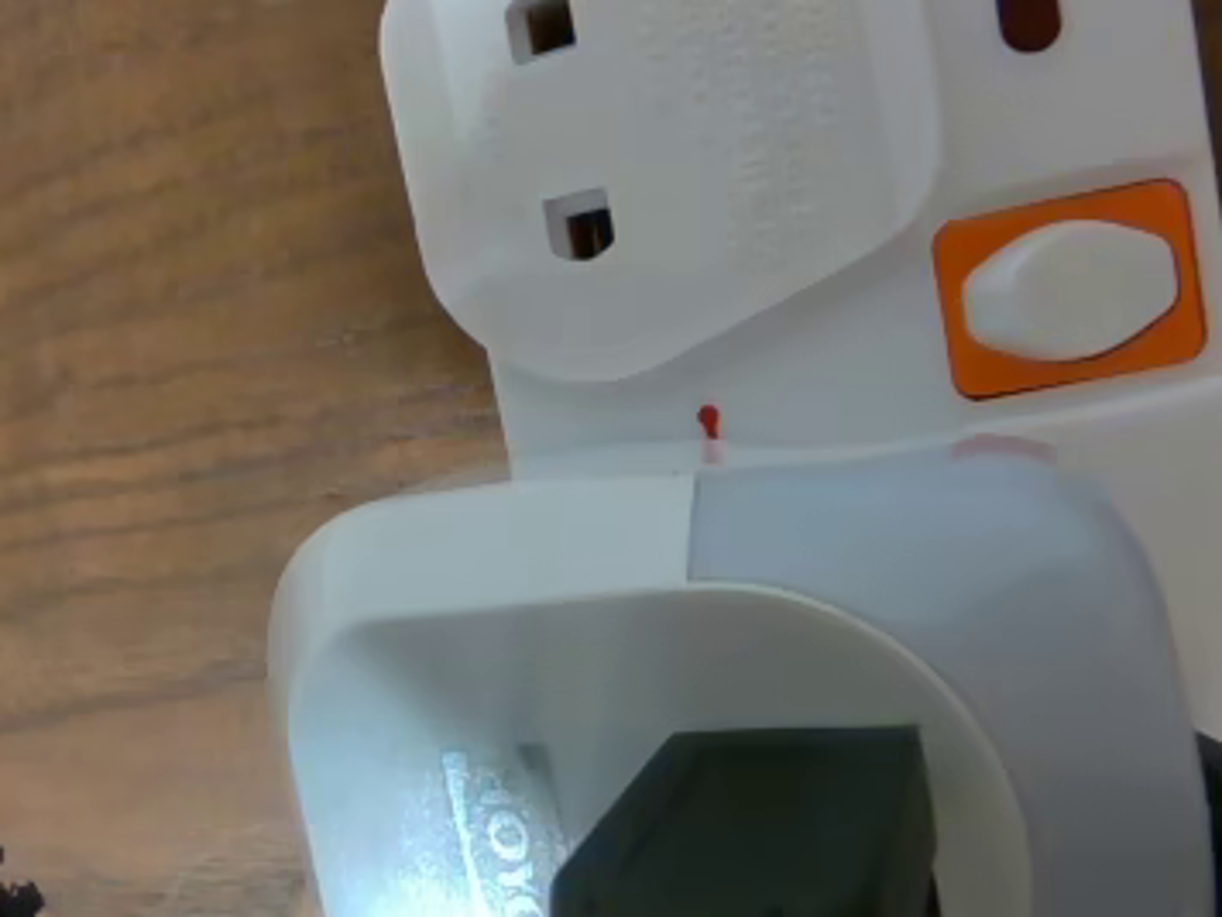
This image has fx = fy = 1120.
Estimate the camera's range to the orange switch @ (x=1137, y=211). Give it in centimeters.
It's roughly 9.1 centimeters from the lens.
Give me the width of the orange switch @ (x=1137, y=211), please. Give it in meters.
0.021 meters wide.
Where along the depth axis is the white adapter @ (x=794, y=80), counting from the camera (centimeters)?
Its depth is about 9.2 centimeters.
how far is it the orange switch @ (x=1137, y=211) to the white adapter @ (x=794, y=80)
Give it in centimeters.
It comes to 3.0 centimeters.
